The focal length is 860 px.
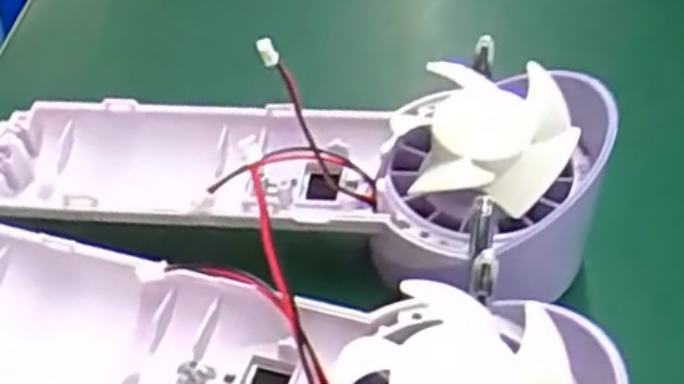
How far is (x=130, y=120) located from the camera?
0.26 meters

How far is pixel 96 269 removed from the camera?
0.22 meters

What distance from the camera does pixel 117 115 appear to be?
10.19 inches

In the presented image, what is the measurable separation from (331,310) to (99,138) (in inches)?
4.10

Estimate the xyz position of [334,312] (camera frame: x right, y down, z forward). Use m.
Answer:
(-0.002, 0.029, 0.205)

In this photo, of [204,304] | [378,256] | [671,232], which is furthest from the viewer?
[671,232]

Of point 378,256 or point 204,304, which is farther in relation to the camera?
point 378,256

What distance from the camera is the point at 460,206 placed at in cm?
22.8

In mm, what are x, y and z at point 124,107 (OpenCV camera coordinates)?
(-65, -25, 257)

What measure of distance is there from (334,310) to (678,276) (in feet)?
1.58

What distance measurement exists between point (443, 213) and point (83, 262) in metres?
0.10

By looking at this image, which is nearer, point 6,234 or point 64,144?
point 6,234

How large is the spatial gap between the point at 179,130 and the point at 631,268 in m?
0.47

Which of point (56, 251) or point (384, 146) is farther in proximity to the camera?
point (384, 146)

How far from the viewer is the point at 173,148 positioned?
0.855 ft

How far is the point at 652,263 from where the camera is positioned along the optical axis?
2.051 ft

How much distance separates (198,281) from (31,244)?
47 mm

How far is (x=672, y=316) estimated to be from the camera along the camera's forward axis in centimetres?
64.0

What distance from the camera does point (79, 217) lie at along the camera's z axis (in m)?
0.24

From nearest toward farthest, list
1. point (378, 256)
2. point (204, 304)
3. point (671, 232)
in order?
point (204, 304) < point (378, 256) < point (671, 232)

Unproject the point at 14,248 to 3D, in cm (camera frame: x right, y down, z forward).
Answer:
(-8.6, 1.5, 22.5)

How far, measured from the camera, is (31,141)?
258mm

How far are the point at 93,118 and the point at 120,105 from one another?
0.037ft
